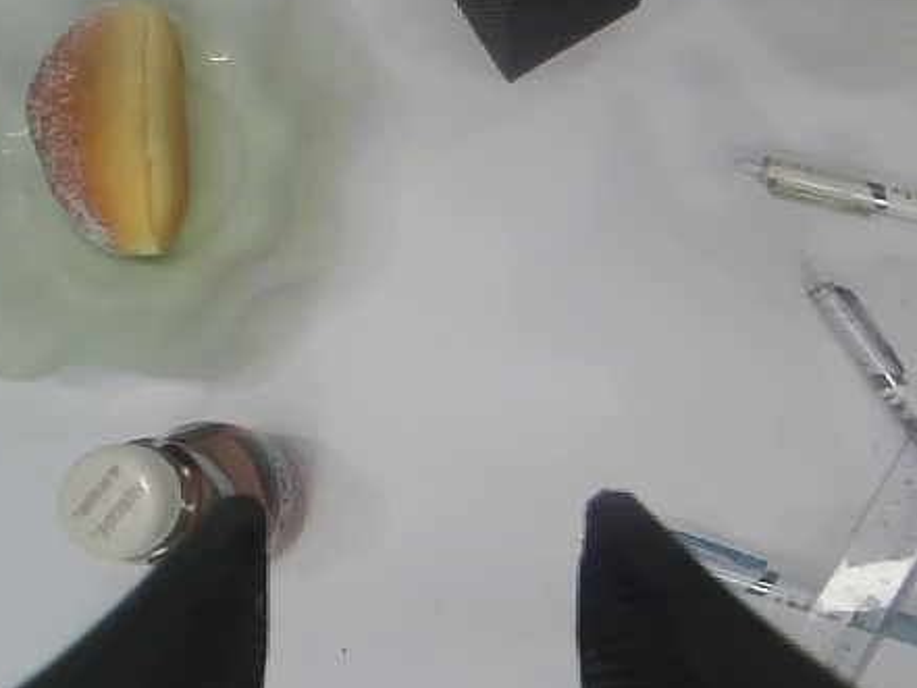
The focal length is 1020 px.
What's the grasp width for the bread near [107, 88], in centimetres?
approx. 6.3 centimetres
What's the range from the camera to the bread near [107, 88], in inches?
approx. 16.8 inches
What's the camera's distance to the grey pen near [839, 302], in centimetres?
approx. 43.2 centimetres
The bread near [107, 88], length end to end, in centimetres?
approx. 10.5 centimetres
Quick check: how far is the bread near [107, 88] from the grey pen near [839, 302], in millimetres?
approx. 319 millimetres
